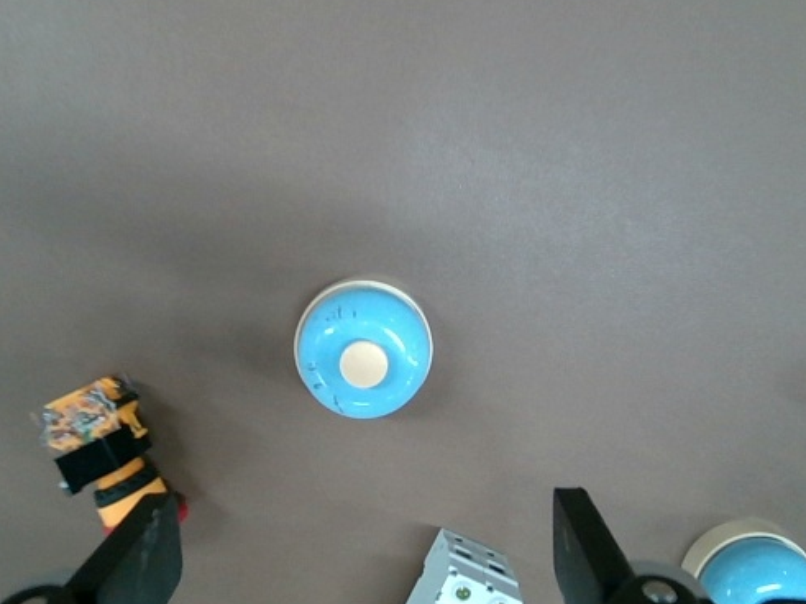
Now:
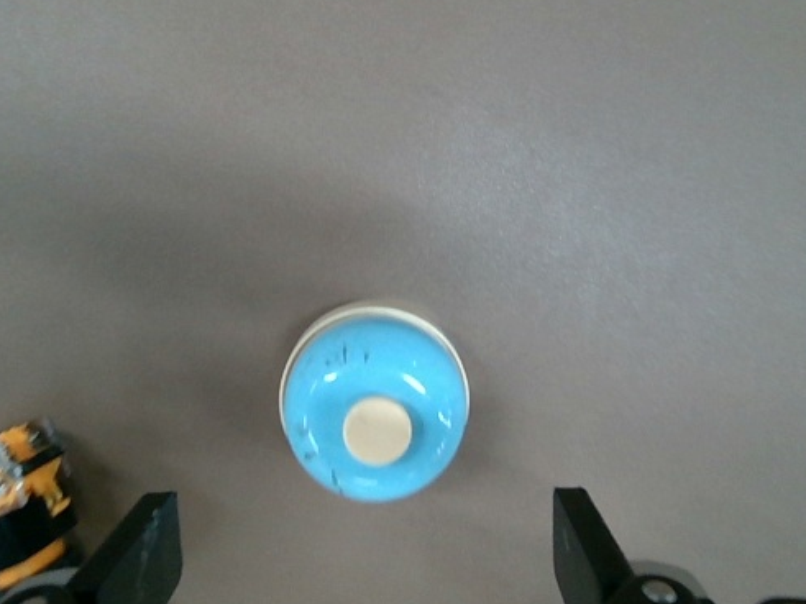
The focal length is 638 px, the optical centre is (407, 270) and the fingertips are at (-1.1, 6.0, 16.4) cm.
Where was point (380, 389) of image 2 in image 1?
[364, 336]
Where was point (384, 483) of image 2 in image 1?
[372, 404]
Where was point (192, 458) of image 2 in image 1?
[233, 398]
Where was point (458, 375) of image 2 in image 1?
[423, 327]
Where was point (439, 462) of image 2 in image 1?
[410, 389]
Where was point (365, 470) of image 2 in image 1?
[357, 393]
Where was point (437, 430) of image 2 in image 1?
[407, 366]
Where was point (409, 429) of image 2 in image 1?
[386, 363]
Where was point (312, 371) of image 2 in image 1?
[317, 326]
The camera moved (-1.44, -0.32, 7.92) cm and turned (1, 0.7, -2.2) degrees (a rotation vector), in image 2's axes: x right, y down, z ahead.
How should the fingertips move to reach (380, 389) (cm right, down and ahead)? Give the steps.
Match in image 1: (364, 336)
Lens distortion: small
Without the rotation = (364, 336) rotated by (-1, -0.7, 2.2) degrees = (353, 345)
Shift in y = 345 - 389 = -44 px
Pixels from centre = 345 - 270 = 75 px
Depth = (focal length * move down - pixels from centre * move ahead) / shift = (638 * (-0.32) - 75 * 7.92) / (-44) = (-204.16 - 594) / (-44) = -798.16 / (-44) = 18.1 cm
Right of the camera = (x - centre x) * depth / focal length = (380 - 407) * 18.1 / 638 = -0.8 cm
Down from the camera = (y - centre y) * depth / focal length = (389 - 270) * 18.1 / 638 = 3.4 cm
From the fingertips = (right, down, depth) - fingertips = (-0.8, 3.4, 18.1) - (-1.1, 6.0, 16.4) = (0.3, -2.6, 1.7) cm
Would closing now pinch that exact spot? no
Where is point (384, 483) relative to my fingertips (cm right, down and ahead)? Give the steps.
Match in image 1: (372, 404)
Lens distortion: small
Without the rotation = (372, 404) rotated by (-1, -0.7, 2.2) degrees = (359, 414)
Shift in y = 414 - 483 = -69 px
Pixels from centre = 414 - 270 = 144 px
Depth = (focal length * move down - pixels from centre * move ahead) / shift = (638 * (-0.32) - 144 * 7.92) / (-69) = (-204.16 - 1140.48) / (-69) = -1344.64 / (-69) = 19.5 cm
Right of the camera = (x - centre x) * depth / focal length = (384 - 407) * 19.5 / 638 = -0.7 cm
Down from the camera = (y - centre y) * depth / focal length = (483 - 270) * 19.5 / 638 = 6.5 cm
From the fingertips = (right, down, depth) - fingertips = (-0.7, 6.5, 19.5) - (-1.1, 6.0, 16.4) = (0.4, 0.5, 3.1) cm
Would closing now pinch that exact spot? no
